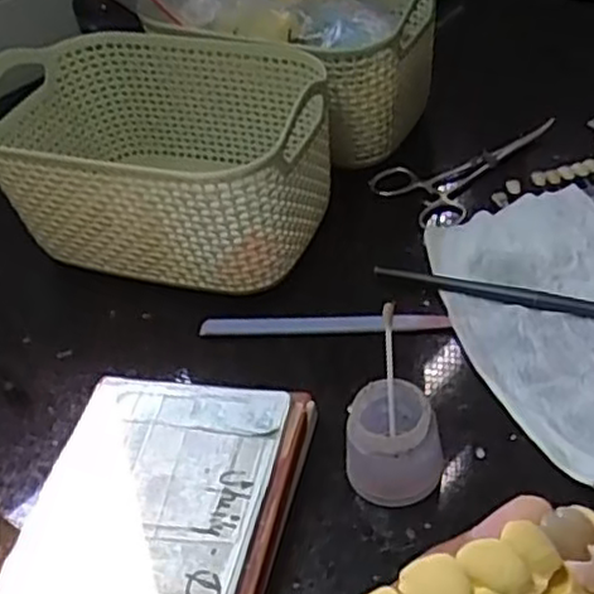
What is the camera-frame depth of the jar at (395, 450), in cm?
31.2
